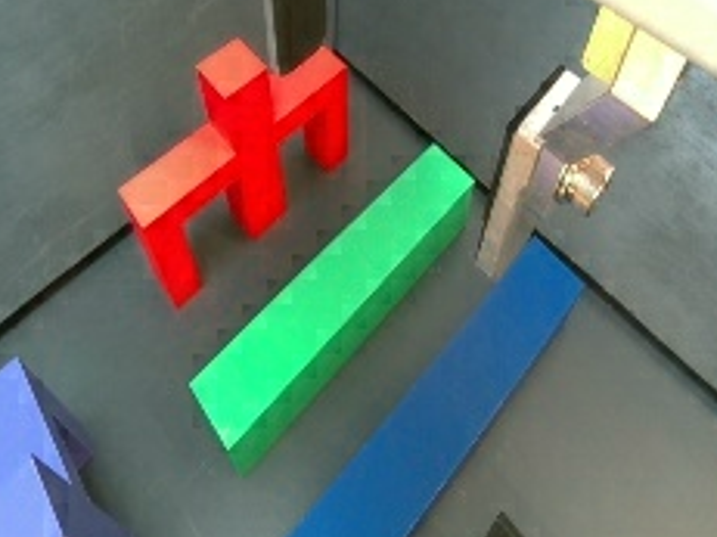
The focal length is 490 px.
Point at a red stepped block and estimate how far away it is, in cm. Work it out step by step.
Position in the image: (252, 110)
Edges: (138, 235), (333, 56)
Span in pixels = sqrt((333 - 138)^2 + (235 - 56)^2) = 265 px
Actual span: about 15.6 cm
Depth = focal length * actual span / span in pixels = 490 * 15.6 / 265 = 28.8 cm
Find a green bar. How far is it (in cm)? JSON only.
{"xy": [284, 358], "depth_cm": 26.5}
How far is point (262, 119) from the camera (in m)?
0.298
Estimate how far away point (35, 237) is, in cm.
31.3
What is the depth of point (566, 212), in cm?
33.4
